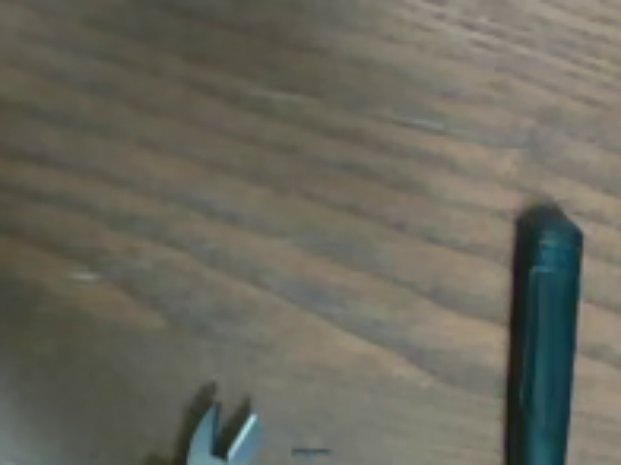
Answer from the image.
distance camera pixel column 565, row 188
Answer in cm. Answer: 30.9 cm
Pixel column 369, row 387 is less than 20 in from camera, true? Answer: yes
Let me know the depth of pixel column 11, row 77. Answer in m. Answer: 0.268 m
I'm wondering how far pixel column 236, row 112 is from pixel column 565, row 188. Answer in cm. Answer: 9.9 cm
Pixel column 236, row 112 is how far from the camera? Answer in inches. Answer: 11.2 in
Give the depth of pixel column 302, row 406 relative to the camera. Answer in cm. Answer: 27.4 cm
